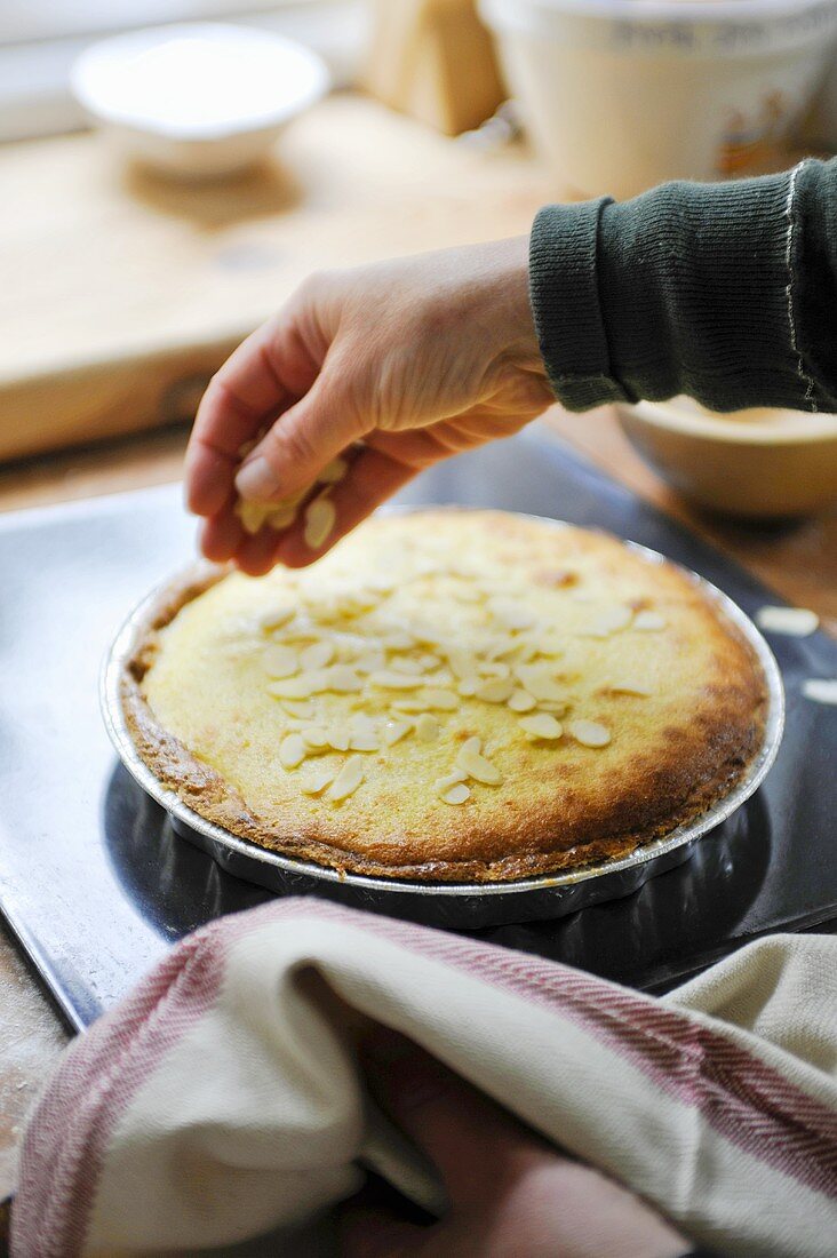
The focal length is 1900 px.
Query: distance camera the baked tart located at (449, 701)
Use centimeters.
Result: 70.1
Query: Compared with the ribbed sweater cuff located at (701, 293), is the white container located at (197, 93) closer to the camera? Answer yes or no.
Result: no
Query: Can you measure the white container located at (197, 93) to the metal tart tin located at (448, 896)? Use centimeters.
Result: 67.0
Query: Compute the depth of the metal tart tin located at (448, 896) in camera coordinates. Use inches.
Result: 24.8
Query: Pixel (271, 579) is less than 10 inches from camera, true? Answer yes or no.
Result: no
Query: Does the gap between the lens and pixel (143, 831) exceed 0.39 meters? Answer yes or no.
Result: yes
